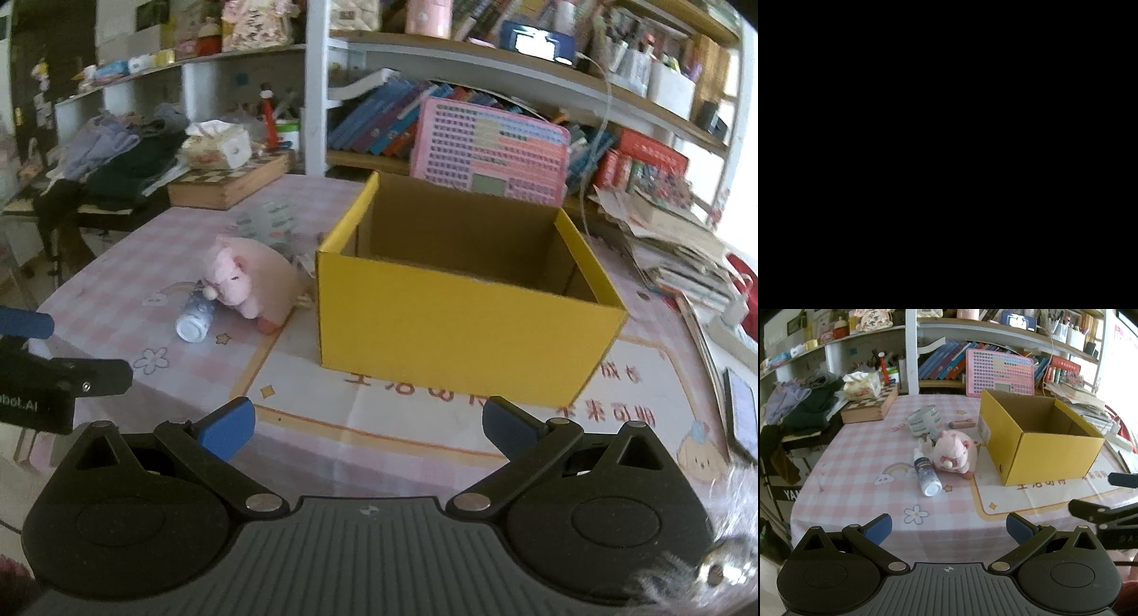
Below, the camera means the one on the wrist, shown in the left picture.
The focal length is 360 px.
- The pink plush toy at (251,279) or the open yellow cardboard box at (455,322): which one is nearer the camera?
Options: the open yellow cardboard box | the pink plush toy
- the open yellow cardboard box
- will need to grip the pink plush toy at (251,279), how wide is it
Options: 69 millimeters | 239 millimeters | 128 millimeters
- 69 millimeters
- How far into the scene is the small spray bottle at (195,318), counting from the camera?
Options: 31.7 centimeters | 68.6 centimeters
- 31.7 centimeters
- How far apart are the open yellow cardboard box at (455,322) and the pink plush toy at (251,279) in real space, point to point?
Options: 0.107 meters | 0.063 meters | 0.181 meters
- 0.181 meters
